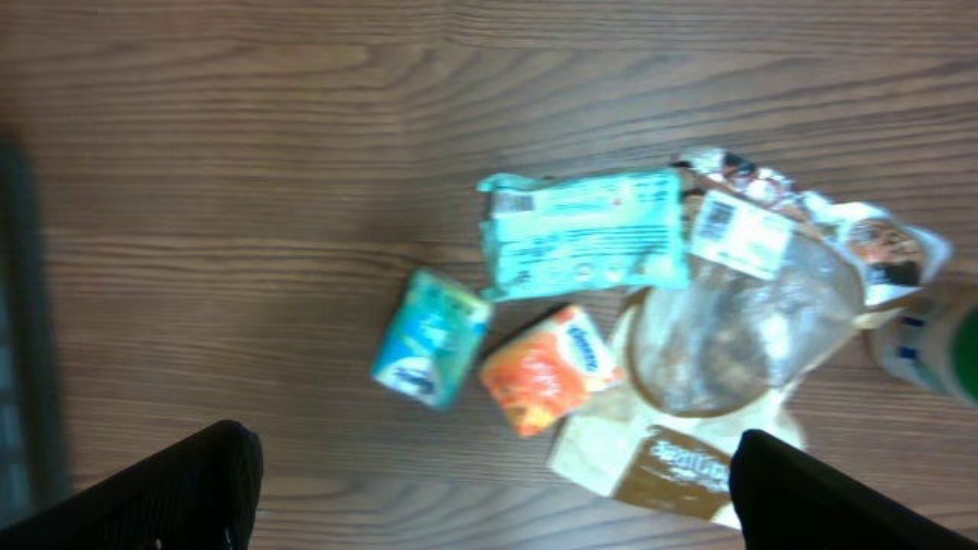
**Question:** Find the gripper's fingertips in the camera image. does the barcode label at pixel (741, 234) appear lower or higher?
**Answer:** Higher.

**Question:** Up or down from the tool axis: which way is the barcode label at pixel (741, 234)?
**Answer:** Down.

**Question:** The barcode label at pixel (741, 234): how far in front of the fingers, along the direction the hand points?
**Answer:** 192 millimetres.

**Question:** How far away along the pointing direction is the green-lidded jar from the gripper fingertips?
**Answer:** 156 millimetres.

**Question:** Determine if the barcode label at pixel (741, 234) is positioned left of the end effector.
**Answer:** No.

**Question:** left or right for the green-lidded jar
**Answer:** Right.

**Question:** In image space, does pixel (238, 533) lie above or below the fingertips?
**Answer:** Below.

